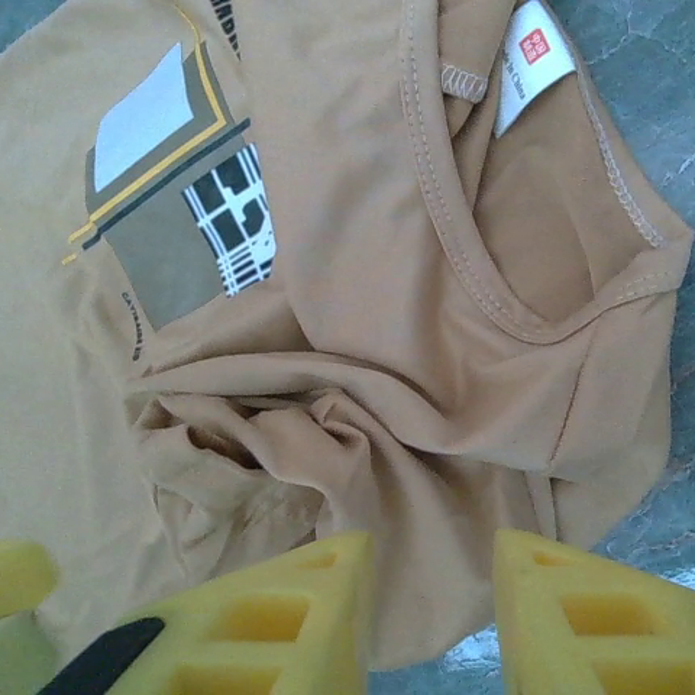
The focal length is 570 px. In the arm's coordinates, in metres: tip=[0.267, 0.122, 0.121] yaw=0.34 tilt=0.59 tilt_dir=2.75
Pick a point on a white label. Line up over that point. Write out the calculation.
White label: pixel (536, 51)
Going straight down, the gripper lands at: (549, 452)
Gap right in the image: about -0.011 m
Gap up in the image: about 0.117 m
Image right, in the arm's axes = (cos(yaw), sin(yaw)) = (cos(0.34), sin(0.34)) = (0.943, 0.333)
Image up, in the arm's axes = (-sin(yaw), cos(yaw)) = (-0.333, 0.943)
Move = gap right * image right + gap up * image up = -0.011 * (0.943, 0.333) + 0.117 * (-0.333, 0.943) = (-0.049, 0.107) m
Goal = tip + move = (0.267, 0.122) + (-0.049, 0.107) = (0.218, 0.229) m
Length of the move = sqrt((-0.049)^2 + 0.107^2) = 0.118 m
Lined up already (within 0.02 m)? 0.118 >= 0.02, so no
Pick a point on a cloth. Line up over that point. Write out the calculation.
Cloth: pixel (285, 307)
Going straight down, the gripper lands at: (549, 452)
Gap right in the image: about -0.095 m
Gap up in the image: about 0.040 m
Image right, in the arm's axes = (cos(yaw), sin(yaw)) = (cos(0.34), sin(0.34)) = (0.943, 0.333)
Image up, in the arm's axes = (-sin(yaw), cos(yaw)) = (-0.333, 0.943)
Move = gap right * image right + gap up * image up = -0.095 * (0.943, 0.333) + 0.040 * (-0.333, 0.943) = (-0.103, 0.006) m
Goal = tip + move = (0.267, 0.122) + (-0.103, 0.006) = (0.164, 0.128) m
Length of the move = sqrt((-0.103)^2 + 0.006^2) = 0.103 m
Lined up already (within 0.02 m)? 0.103 >= 0.02, so no
